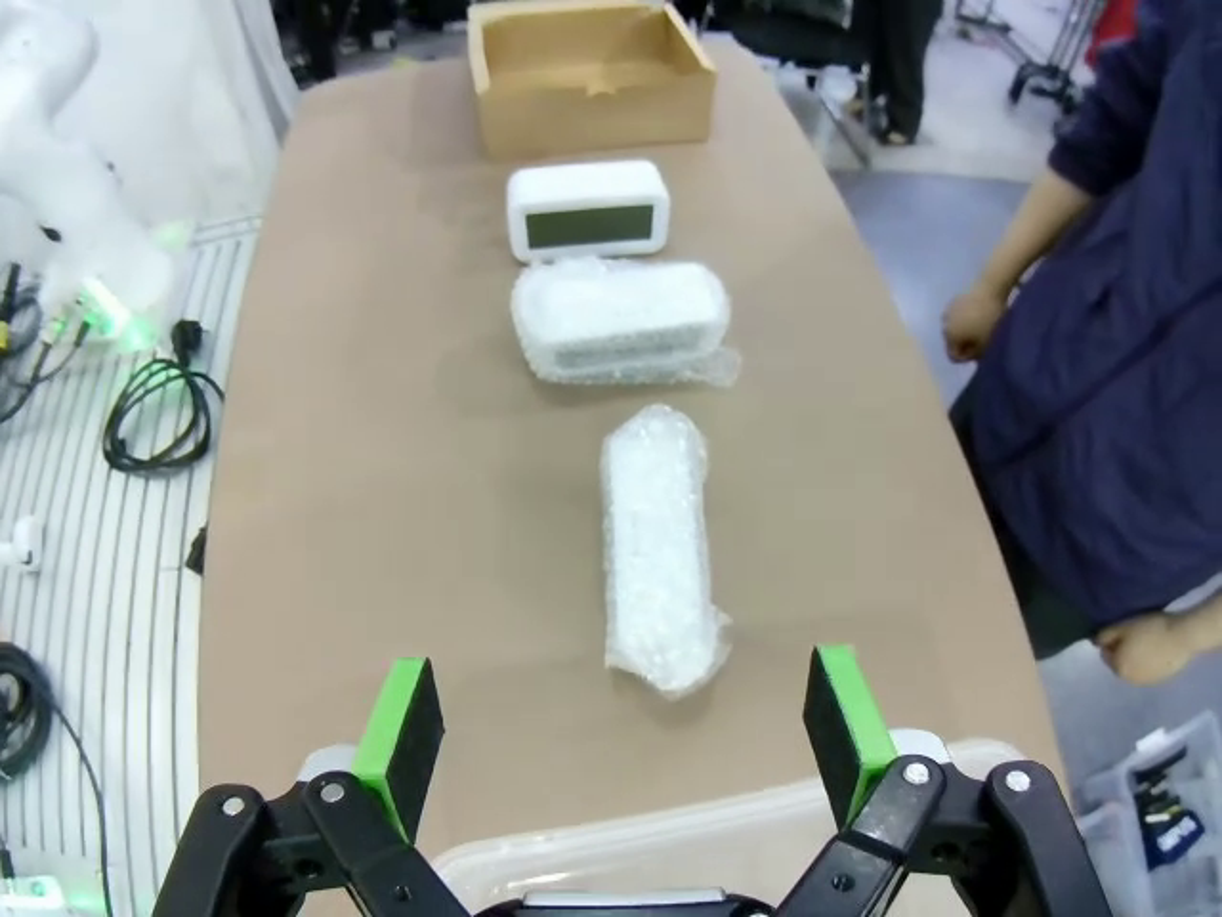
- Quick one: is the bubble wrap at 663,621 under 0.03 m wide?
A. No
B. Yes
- A
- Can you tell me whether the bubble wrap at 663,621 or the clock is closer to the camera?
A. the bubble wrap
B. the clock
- A
